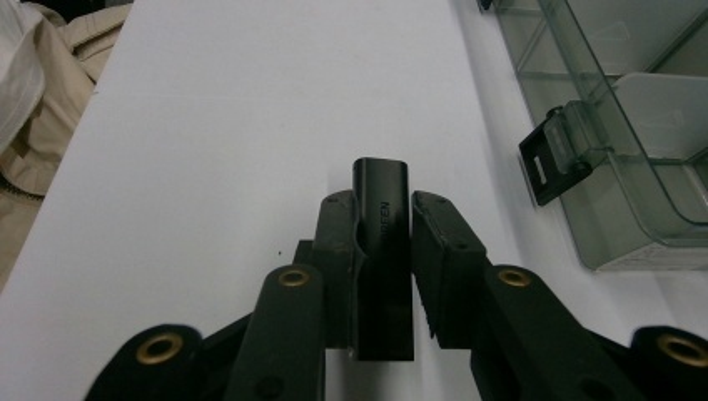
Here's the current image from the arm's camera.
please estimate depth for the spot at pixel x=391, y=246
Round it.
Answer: 9 centimeters
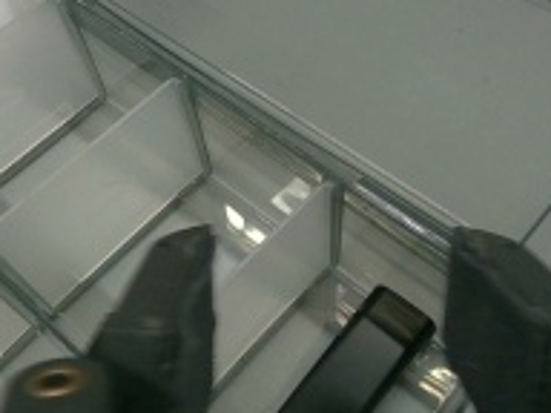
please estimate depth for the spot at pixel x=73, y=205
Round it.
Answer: 15 centimeters
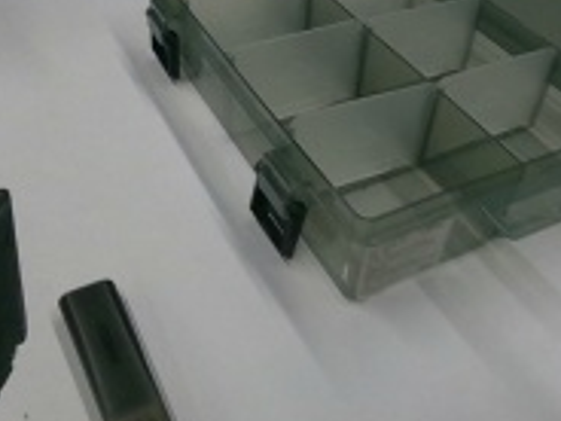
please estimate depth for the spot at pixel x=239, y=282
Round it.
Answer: 23 centimeters
